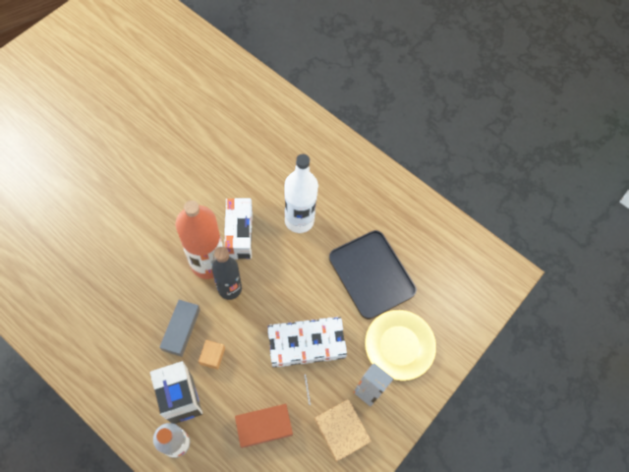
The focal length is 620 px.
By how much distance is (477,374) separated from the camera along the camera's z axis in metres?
2.29

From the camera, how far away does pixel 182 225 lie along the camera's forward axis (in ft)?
4.26

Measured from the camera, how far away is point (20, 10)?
7.302ft

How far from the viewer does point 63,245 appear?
5.060ft

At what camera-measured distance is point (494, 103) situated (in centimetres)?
279.9

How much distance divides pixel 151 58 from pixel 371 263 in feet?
2.89

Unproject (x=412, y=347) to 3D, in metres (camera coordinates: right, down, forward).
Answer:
(0.234, 0.267, 1.475)

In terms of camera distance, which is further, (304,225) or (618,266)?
(618,266)

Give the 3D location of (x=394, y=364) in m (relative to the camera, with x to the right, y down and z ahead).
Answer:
(0.190, 0.303, 1.457)

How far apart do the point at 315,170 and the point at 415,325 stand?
0.49 meters

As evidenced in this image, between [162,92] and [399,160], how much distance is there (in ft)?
3.97

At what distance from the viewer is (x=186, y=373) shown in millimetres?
1282

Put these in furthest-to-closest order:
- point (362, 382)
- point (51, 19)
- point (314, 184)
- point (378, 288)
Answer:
point (51, 19)
point (378, 288)
point (314, 184)
point (362, 382)

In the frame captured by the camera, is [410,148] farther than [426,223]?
Yes

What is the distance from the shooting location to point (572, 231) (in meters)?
2.55

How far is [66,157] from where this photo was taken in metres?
1.64

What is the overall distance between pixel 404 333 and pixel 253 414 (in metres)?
0.41
